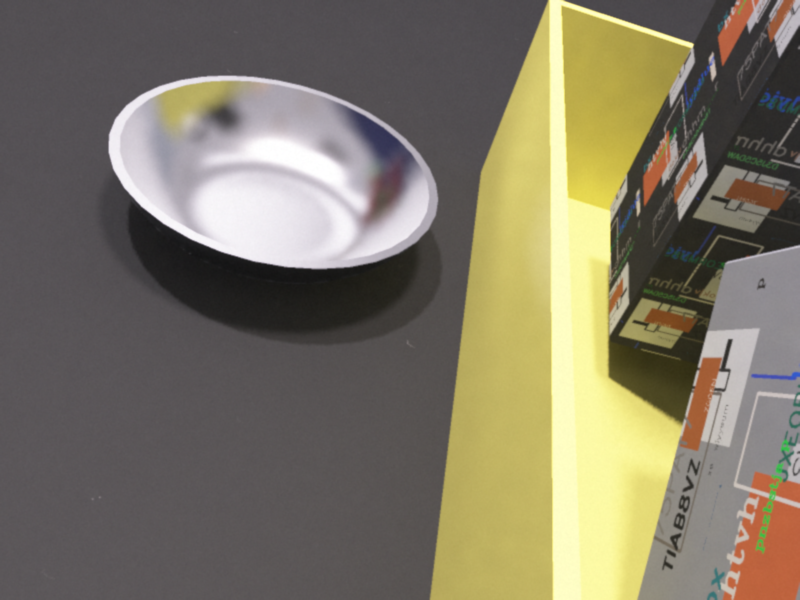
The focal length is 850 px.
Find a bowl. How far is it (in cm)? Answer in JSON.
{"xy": [272, 178], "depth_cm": 29.6}
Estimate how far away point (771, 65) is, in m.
0.19
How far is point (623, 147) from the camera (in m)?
0.33
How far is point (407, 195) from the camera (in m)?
0.28
